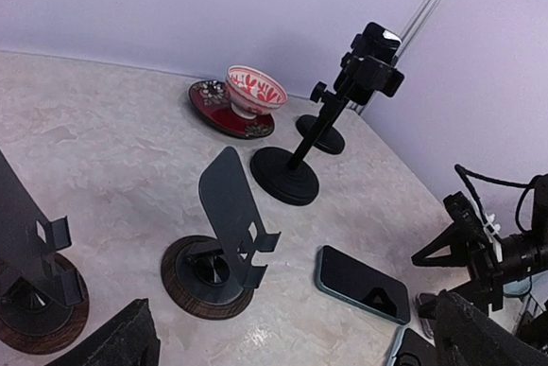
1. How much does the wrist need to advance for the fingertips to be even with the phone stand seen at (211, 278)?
5.7 inches
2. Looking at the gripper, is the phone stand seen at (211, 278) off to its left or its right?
left
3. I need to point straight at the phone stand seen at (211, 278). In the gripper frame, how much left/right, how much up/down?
2.9 inches to the left / 5.6 inches down
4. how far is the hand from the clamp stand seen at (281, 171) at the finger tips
15.4 inches
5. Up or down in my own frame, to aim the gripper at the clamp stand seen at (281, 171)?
down
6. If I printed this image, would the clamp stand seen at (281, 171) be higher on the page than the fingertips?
yes
